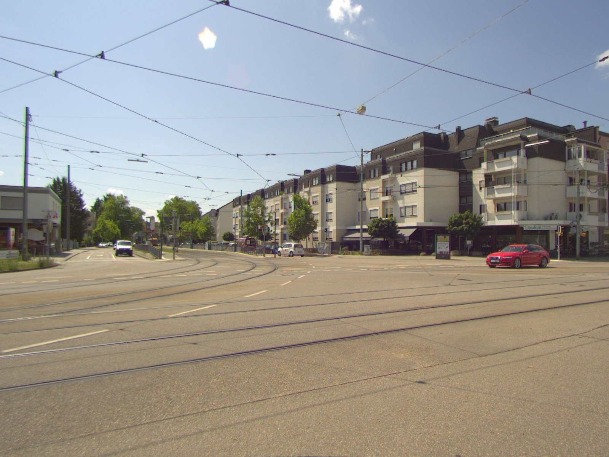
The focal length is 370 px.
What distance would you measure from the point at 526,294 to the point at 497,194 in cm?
3370

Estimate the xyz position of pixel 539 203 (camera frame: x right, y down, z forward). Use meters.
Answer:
(24.67, -2.56, 38.76)

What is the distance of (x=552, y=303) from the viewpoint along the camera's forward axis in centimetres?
913

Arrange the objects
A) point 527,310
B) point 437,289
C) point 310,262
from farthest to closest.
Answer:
point 310,262
point 437,289
point 527,310

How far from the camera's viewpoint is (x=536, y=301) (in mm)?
9328

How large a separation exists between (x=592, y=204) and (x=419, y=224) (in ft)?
68.4

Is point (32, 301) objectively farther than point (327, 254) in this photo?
No

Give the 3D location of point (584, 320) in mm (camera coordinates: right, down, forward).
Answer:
(5317, 1685, 6974)

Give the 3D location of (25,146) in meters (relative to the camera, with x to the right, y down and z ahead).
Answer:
(-21.91, -6.23, 30.01)

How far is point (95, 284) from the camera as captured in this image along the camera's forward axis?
1315 cm

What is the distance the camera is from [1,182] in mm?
39413

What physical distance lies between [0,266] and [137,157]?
47.0ft

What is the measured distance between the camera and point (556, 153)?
134 feet

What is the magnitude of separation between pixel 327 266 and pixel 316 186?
3721cm

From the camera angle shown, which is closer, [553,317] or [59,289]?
[553,317]

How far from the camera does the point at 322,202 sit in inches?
2284

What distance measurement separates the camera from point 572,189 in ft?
131

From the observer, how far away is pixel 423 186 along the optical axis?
44639 millimetres

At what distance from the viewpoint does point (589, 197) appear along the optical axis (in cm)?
4283

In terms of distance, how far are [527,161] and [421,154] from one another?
1128 cm

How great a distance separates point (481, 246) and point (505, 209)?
6.12 m

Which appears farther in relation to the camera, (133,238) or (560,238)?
(133,238)

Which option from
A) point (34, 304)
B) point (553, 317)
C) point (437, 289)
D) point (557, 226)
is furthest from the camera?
point (557, 226)
